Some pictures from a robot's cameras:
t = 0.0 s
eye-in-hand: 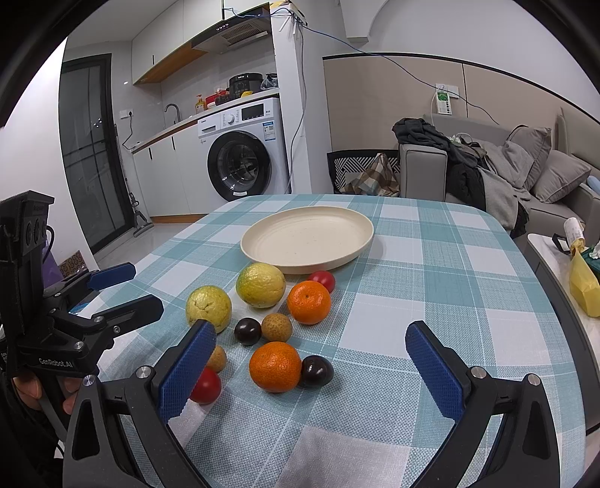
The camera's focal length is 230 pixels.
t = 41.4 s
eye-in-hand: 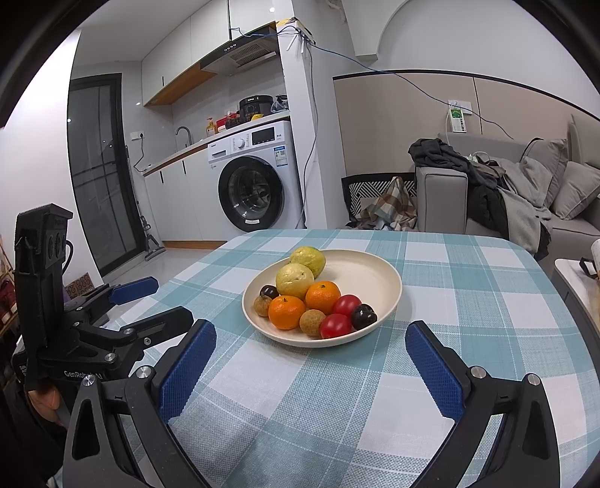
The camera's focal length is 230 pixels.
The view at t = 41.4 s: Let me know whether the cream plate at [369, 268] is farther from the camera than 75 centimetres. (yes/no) No.
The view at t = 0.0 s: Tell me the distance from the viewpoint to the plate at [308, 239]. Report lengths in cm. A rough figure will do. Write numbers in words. Thirty-six centimetres.
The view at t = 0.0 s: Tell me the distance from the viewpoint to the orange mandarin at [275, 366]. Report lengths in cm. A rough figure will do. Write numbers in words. Fourteen centimetres.
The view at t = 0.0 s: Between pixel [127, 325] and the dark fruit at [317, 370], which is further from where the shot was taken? The dark fruit at [317, 370].
